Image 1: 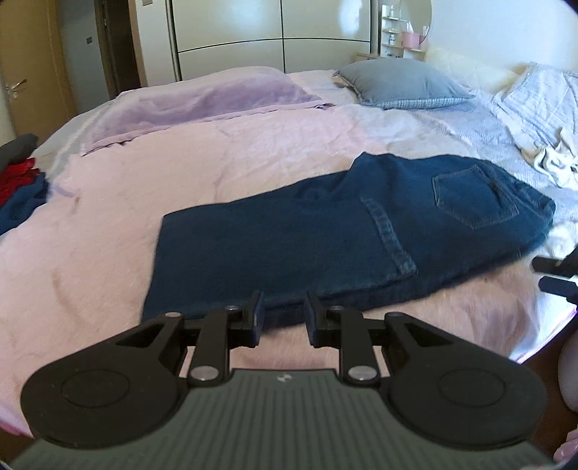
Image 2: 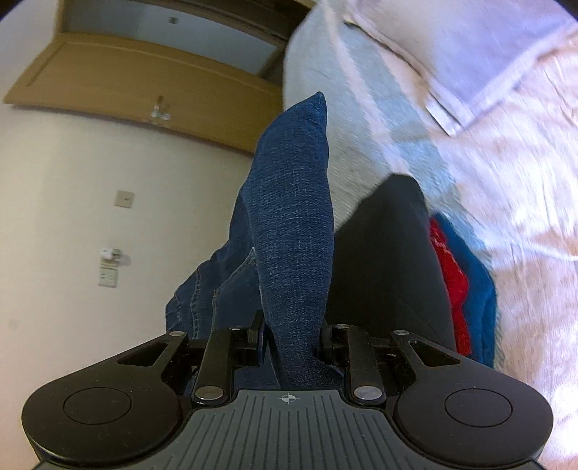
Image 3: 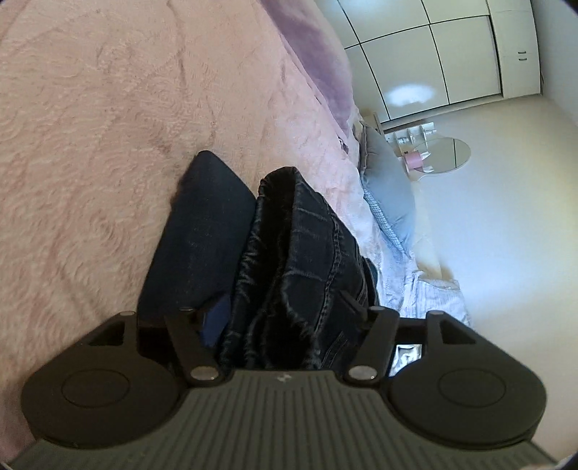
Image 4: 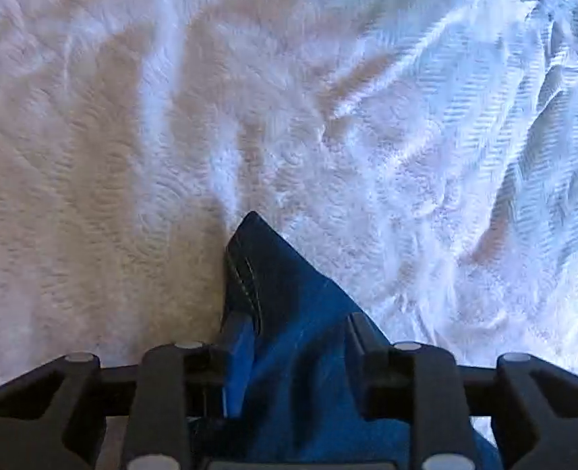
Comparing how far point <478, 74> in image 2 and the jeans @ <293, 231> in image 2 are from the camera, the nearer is the jeans @ <293, 231> in image 2.
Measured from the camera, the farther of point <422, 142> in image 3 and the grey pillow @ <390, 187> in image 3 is point <422, 142> in image 3.
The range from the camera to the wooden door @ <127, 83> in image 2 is 120.5 cm.
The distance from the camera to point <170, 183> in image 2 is 127.0 cm.
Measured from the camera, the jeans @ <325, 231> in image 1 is 26.9 cm away.
